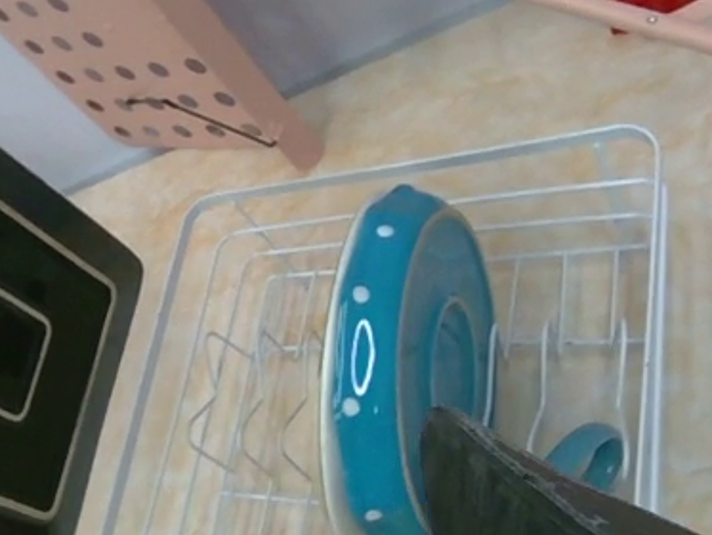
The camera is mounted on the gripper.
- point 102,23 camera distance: 25.5 inches
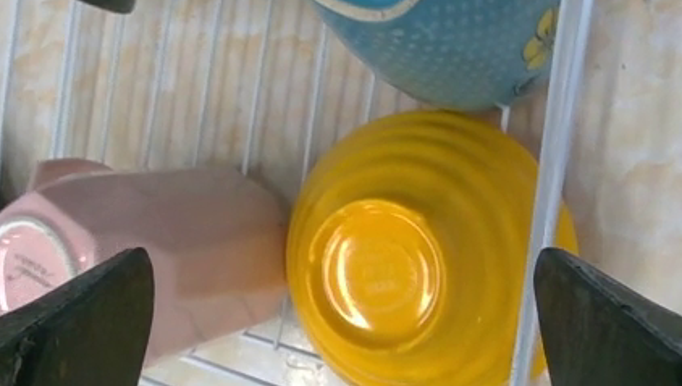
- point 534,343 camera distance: 9.9 inches
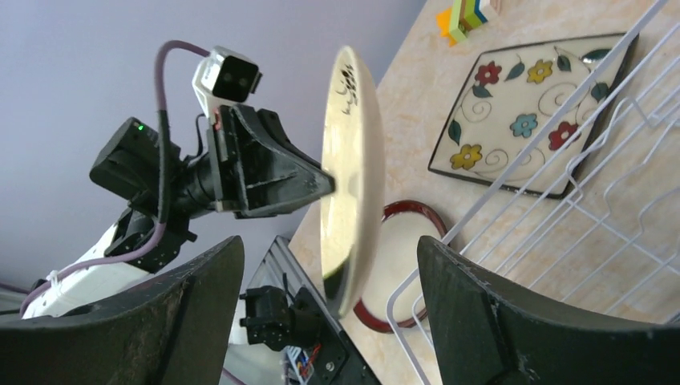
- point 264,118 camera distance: 12.5 inches
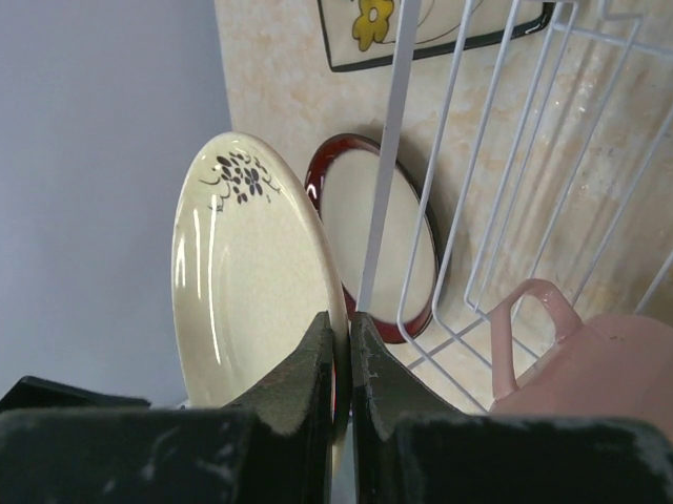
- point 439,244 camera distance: 14.4 inches
